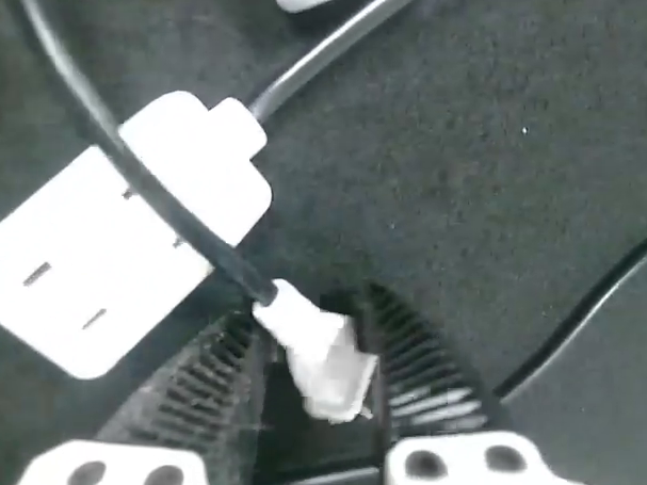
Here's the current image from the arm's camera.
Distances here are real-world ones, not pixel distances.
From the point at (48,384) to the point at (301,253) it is 6 cm.
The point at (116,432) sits 8 cm from the camera.
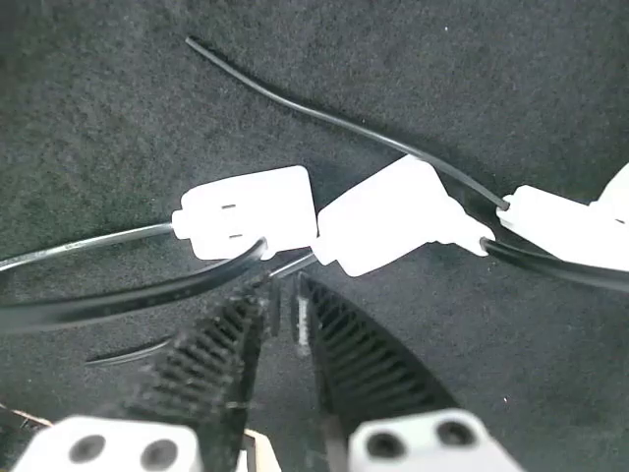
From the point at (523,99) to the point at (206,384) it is 15 cm.
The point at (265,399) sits 23 cm from the camera.
